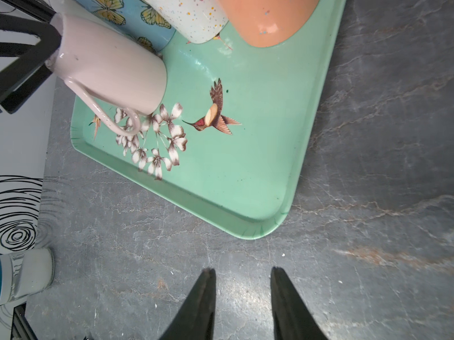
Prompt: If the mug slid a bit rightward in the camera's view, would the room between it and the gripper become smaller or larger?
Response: smaller

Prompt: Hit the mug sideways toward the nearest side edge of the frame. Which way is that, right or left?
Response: left

